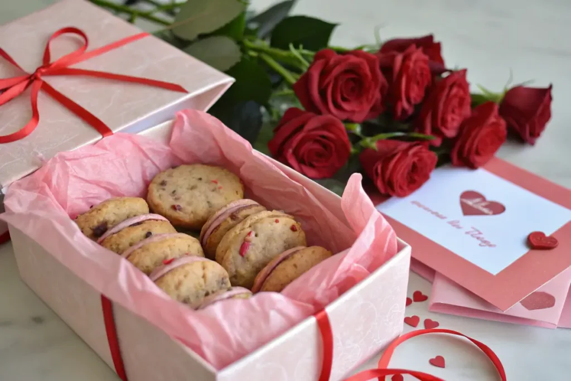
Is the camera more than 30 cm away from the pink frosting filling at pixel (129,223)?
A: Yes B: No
A
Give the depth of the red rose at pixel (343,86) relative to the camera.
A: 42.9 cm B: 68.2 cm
B
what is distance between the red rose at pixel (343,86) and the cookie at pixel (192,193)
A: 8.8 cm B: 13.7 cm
B
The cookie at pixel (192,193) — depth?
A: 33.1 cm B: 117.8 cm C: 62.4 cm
C
